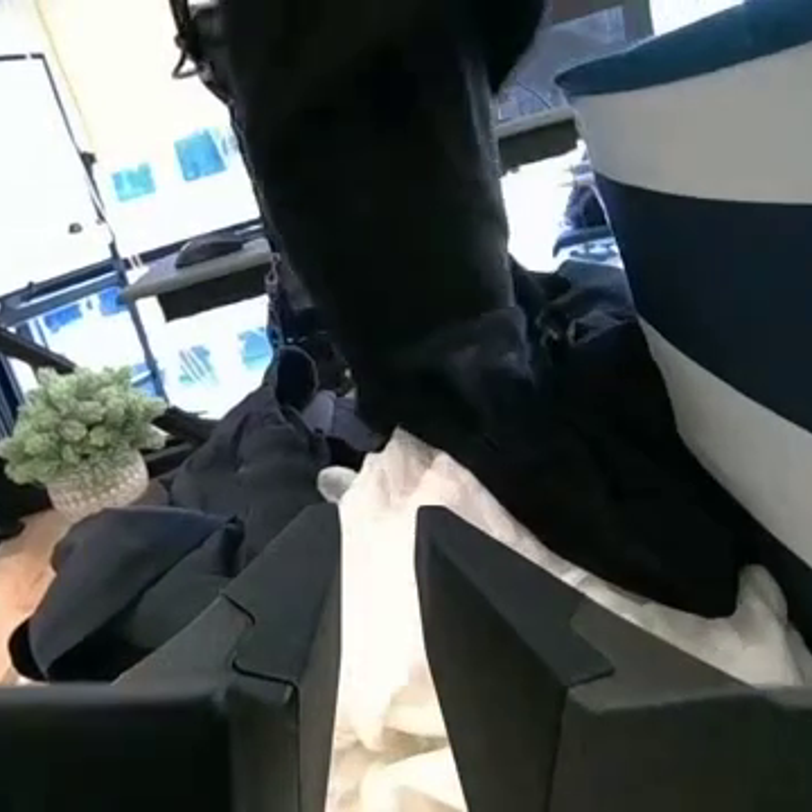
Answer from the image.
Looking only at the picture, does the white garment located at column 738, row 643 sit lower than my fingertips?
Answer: Yes.
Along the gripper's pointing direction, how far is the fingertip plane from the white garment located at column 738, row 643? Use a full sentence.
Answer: The remaining forward travel before the fingers are even with the white garment located at column 738, row 643 is 4.5 inches.
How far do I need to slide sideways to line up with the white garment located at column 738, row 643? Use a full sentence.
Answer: Relative to the jaws, the side-to-side position of the white garment located at column 738, row 643 is 5.5 inches right.
